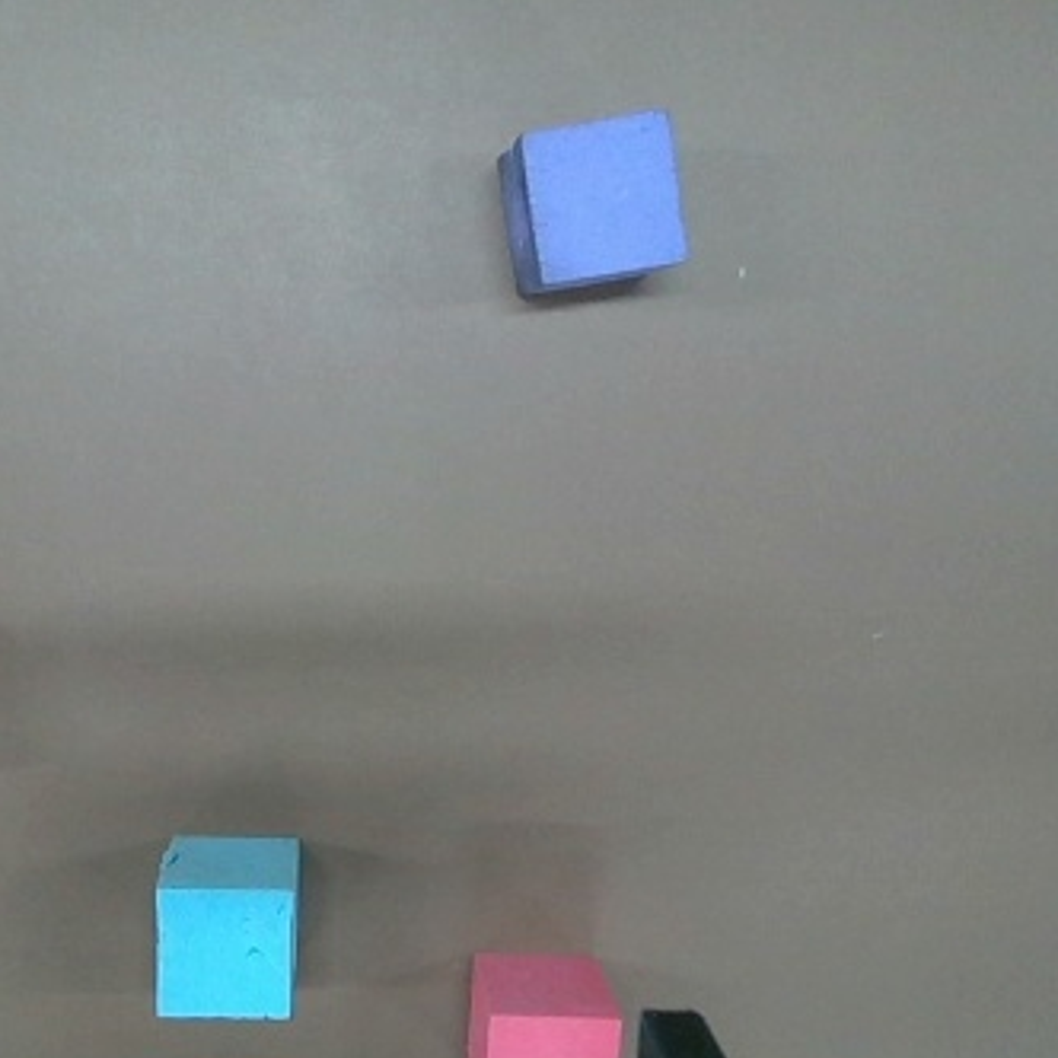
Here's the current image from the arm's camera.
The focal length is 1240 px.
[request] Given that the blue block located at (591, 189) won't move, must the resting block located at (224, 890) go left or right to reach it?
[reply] right
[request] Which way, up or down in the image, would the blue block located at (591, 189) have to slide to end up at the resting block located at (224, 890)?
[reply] down
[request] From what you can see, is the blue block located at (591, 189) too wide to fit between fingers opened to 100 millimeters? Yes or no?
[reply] no
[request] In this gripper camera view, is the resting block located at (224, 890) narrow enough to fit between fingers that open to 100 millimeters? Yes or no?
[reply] yes
